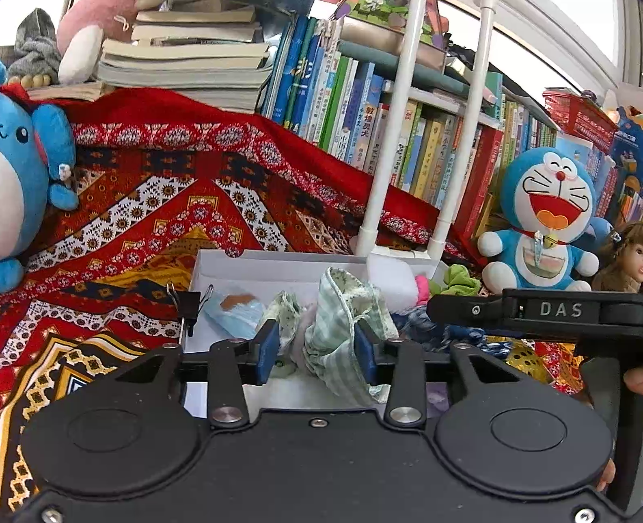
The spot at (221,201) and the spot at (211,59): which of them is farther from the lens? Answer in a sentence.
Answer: As for the spot at (221,201) and the spot at (211,59), the farther away is the spot at (221,201).
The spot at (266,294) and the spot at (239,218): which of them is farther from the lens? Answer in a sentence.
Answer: As for the spot at (266,294) and the spot at (239,218), the farther away is the spot at (239,218).
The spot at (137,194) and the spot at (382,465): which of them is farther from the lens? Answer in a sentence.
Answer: As for the spot at (137,194) and the spot at (382,465), the farther away is the spot at (137,194).
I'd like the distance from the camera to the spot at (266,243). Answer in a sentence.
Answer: From the viewpoint of this photo, the spot at (266,243) is 0.353 metres away.
